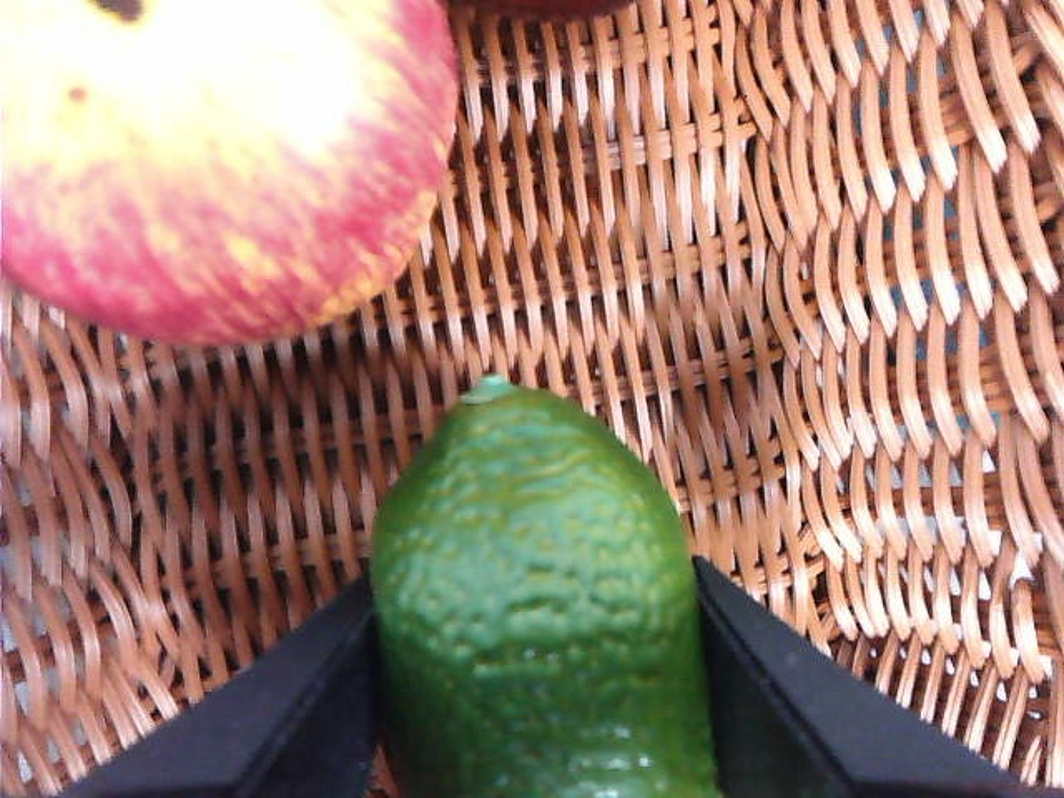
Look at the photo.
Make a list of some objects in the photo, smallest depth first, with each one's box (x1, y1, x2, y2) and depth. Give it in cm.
1. red yellow apple: [0, 0, 457, 344], 8.2 cm
2. brown wicker basket: [0, 0, 1064, 795], 14.9 cm

